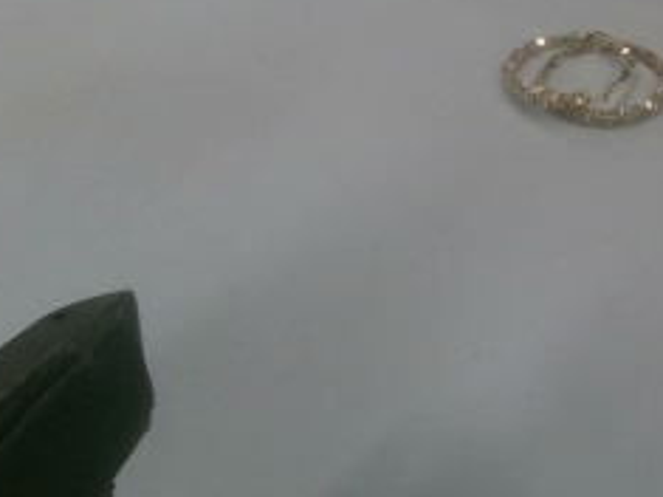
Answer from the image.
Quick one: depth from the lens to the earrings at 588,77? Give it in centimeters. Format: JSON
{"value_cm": 20.3}
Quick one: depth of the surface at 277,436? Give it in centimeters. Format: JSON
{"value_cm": 14.8}
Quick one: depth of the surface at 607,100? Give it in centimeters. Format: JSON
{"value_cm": 19.5}
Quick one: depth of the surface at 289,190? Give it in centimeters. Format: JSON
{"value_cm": 19.7}
